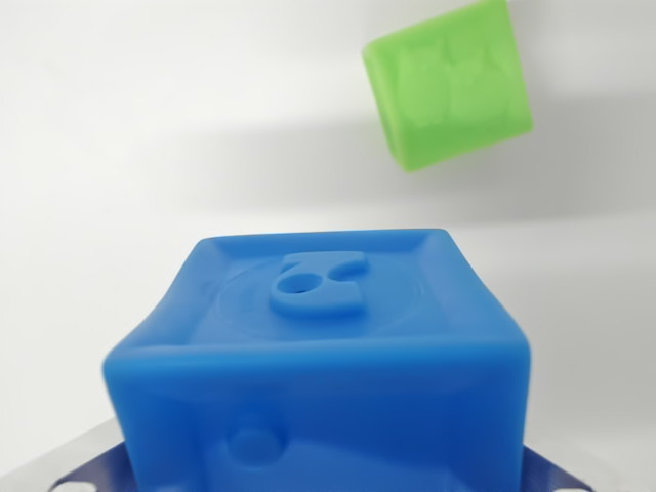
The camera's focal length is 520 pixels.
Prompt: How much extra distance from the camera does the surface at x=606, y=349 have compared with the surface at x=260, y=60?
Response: 44 millimetres

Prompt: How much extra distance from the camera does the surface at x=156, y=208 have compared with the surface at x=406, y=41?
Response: 73 millimetres

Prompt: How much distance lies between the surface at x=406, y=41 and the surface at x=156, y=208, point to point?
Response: 154 millimetres

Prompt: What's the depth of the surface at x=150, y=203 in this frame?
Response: 275 millimetres

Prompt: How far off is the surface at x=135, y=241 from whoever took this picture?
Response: 281 millimetres

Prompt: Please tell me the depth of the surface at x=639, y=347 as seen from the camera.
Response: 296 millimetres

